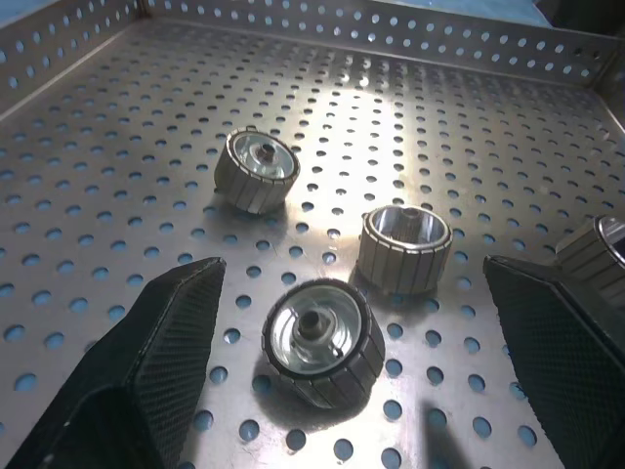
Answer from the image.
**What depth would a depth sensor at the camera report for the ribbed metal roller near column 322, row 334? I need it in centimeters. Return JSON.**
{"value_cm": 11.5}

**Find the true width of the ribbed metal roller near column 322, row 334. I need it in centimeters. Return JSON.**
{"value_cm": 3.9}

